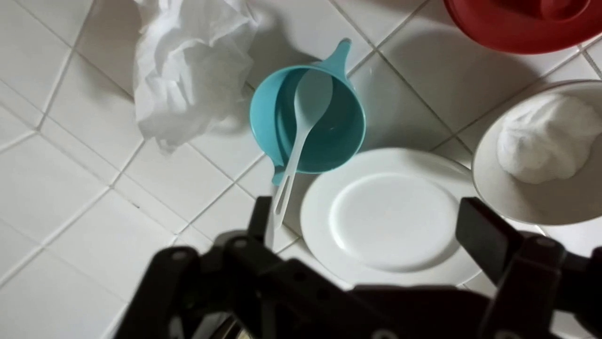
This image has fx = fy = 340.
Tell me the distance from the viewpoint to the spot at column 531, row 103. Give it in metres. 0.275 m
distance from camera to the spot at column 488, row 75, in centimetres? 29.2 cm
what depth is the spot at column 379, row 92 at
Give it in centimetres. 32.0 cm
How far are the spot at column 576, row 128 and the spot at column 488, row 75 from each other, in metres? 0.082 m
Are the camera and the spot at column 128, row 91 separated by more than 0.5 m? no
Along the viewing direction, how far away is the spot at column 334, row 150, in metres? 0.315 m
